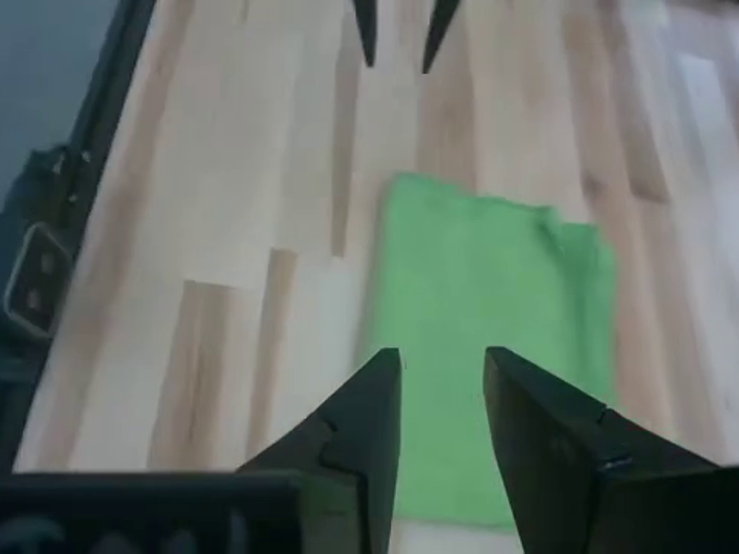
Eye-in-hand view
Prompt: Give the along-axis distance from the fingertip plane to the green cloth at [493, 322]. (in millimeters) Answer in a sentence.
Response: The remaining forward travel before the fingers are even with the green cloth at [493, 322] is 182 millimeters.

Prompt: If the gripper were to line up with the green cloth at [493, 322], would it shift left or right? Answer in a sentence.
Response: The green cloth at [493, 322] lies to the gripper's right.

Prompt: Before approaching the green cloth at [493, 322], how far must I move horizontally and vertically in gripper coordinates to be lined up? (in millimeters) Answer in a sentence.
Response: The in-plane displacement from the gripper axis to the green cloth at [493, 322] amounts to 49 millimeters right and 76 millimeters down.

